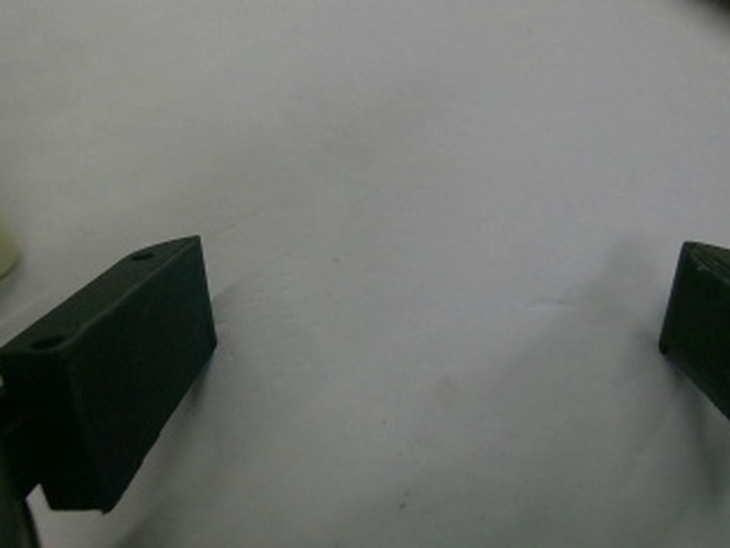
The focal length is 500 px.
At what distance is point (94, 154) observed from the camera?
121mm

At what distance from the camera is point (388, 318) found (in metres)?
0.100

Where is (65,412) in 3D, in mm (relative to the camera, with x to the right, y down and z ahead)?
(-34, 16, 60)

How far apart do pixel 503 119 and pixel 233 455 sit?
3.79 inches

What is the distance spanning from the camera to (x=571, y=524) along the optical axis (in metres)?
0.083

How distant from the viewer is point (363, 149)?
0.387ft

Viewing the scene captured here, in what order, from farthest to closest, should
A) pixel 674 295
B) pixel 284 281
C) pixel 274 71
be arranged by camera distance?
pixel 274 71, pixel 284 281, pixel 674 295

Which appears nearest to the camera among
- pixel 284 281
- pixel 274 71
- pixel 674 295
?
pixel 674 295

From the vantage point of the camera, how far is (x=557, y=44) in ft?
0.429

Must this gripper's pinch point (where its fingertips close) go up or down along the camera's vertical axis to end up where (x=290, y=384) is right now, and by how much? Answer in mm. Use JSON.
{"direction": "down", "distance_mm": 19}

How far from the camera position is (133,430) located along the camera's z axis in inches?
2.73

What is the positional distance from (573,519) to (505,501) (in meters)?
0.012

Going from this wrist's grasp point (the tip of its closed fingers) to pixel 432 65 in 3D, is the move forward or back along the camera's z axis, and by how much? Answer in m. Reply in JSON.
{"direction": "forward", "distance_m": 0.018}

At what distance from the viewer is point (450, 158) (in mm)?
116

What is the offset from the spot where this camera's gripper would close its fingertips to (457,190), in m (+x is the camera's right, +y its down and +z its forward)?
(0.002, -0.021, 0.002)

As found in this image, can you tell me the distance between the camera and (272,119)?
123 mm

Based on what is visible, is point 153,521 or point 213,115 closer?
point 153,521

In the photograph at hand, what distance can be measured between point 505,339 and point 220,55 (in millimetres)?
102

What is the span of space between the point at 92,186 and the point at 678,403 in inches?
5.22

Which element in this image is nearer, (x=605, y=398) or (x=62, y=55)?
(x=605, y=398)

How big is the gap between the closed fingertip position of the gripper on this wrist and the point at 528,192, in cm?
2.8

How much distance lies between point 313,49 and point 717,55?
0.362ft

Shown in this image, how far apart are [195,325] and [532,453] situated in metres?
0.064

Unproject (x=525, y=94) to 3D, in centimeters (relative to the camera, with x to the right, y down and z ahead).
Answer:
(4.1, -4.6, 12.4)

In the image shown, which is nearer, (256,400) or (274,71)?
(256,400)

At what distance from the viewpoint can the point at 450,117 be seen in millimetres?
121

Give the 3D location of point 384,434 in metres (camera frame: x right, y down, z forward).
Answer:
(0.004, 0.030, 0.091)
